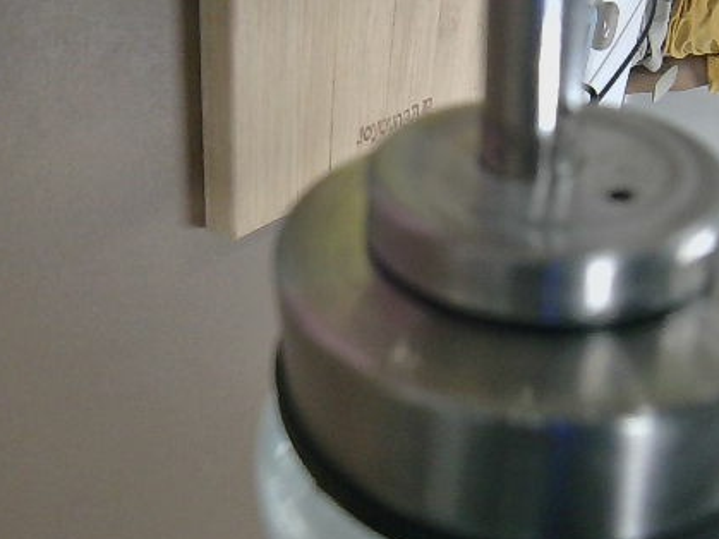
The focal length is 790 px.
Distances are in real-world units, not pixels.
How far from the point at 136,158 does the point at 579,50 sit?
198 mm

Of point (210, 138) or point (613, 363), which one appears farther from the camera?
point (210, 138)

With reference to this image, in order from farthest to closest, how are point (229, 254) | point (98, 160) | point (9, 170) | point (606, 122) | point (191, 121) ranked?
point (229, 254)
point (191, 121)
point (98, 160)
point (9, 170)
point (606, 122)

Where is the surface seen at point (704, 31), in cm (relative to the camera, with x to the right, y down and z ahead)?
(79.6, -55.0, 176.0)

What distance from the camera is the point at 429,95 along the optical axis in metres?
0.43

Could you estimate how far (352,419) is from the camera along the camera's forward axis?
15.2 cm

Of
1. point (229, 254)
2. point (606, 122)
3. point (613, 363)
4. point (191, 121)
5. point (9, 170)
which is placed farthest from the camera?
point (229, 254)

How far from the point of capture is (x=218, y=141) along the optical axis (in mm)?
315

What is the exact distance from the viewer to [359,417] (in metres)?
0.15

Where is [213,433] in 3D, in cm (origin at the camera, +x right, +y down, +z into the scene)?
(-7.2, 8.1, 40.3)

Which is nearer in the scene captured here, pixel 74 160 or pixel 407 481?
pixel 407 481

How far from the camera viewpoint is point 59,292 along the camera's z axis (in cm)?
29.1

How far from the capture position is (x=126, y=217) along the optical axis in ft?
0.99

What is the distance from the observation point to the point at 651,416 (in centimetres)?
13.5

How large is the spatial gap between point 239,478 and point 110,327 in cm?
15.4

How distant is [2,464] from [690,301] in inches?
9.86

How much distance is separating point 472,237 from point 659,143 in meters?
0.06

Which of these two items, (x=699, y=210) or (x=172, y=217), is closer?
(x=699, y=210)

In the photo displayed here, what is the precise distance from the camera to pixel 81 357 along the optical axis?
0.31 metres

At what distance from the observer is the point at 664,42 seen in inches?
71.41

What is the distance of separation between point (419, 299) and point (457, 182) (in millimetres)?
25

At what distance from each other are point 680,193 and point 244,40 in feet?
0.63

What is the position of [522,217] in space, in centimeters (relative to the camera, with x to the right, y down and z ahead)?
(3.1, -1.0, 14.7)
